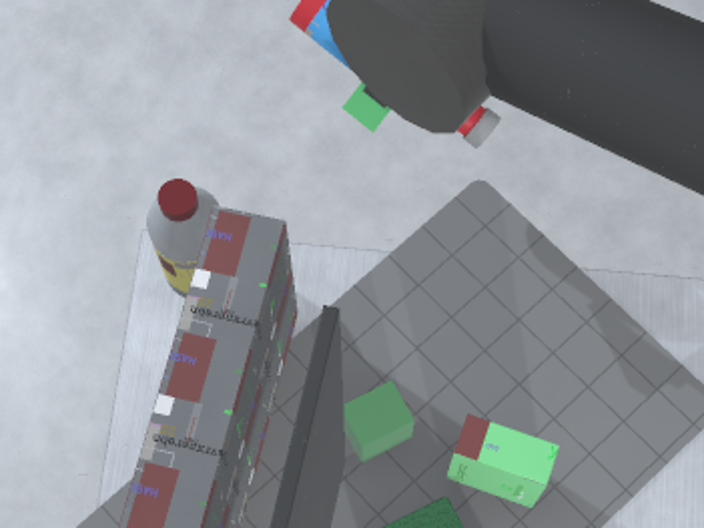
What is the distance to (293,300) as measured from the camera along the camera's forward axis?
1.037 m

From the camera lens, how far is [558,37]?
0.684 m

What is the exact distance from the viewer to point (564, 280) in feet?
3.587

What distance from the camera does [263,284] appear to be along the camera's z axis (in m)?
0.883
